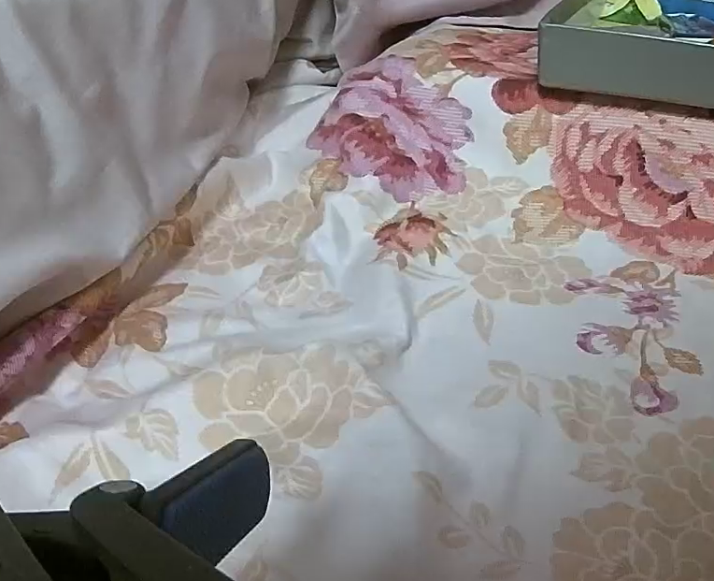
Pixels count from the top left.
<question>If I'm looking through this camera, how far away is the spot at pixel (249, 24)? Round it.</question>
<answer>About 17 in.</answer>
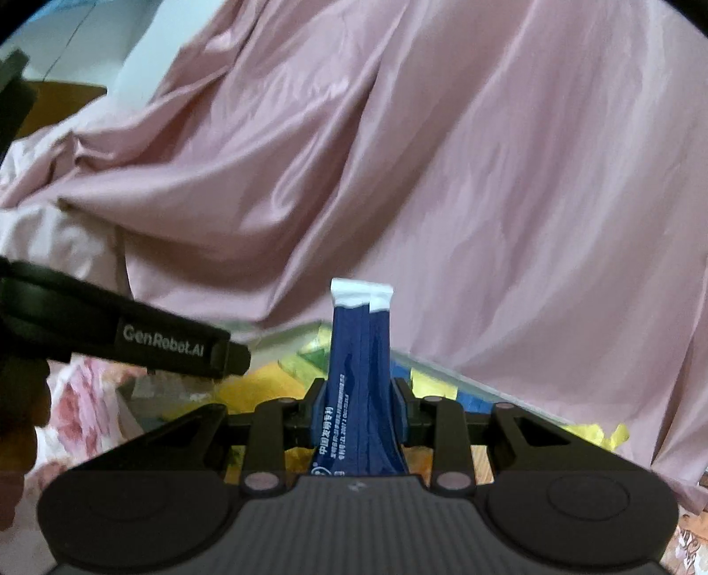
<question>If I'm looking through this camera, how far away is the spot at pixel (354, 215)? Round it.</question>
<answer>About 14 in.</answer>
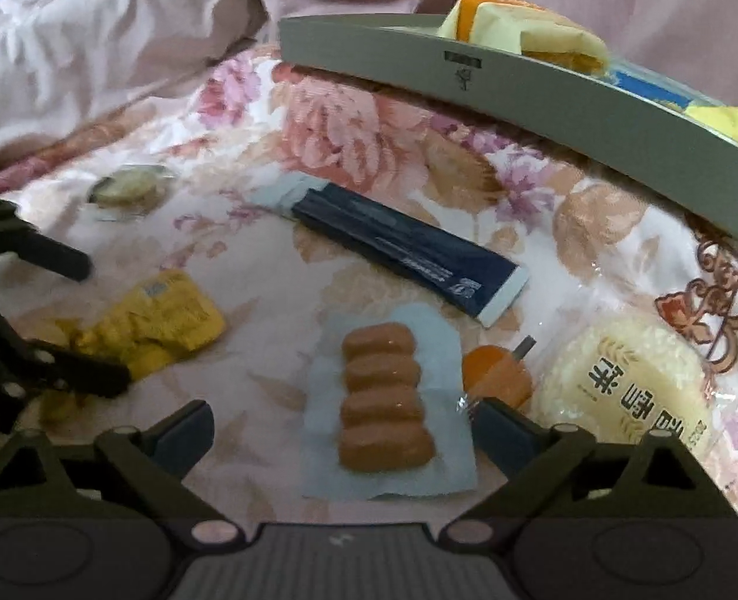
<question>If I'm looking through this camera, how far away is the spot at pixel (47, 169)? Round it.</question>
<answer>About 14 in.</answer>
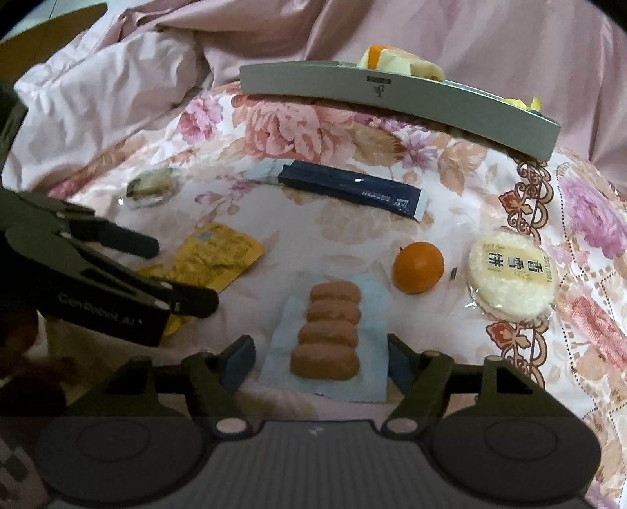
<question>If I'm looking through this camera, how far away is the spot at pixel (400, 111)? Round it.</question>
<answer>About 9 in.</answer>
